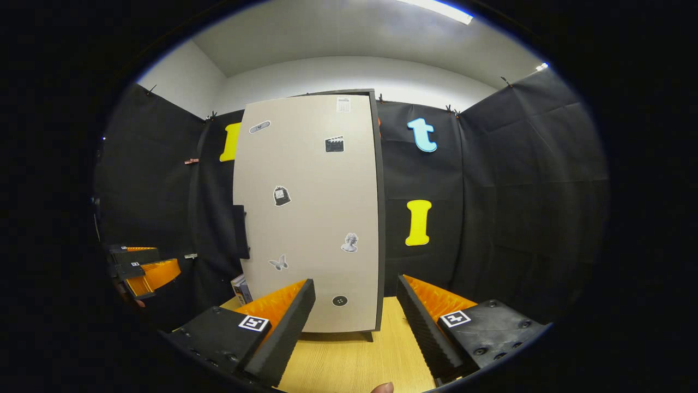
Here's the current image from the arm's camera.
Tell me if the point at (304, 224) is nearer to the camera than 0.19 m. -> no
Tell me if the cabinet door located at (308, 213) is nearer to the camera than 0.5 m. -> yes
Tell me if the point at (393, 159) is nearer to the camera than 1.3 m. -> yes
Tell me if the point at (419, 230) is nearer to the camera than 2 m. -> yes
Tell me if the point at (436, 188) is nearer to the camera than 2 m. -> yes
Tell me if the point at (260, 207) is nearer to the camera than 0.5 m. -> yes
